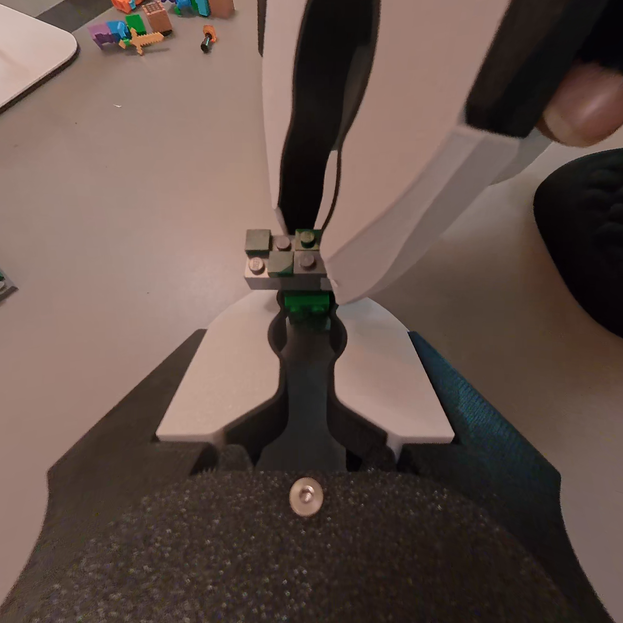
Operator: Which is closest to the camera between pixel (172,37) and pixel (574,331)?
Robot: pixel (574,331)
Operator: What's nearer the camera in this picture, pixel (309,184) or pixel (507,39)?
Robot: pixel (507,39)
Operator: Calculate the distance from pixel (574,331) to pixel (309,184). [centimeters] Round it.
Robot: 17 centimetres
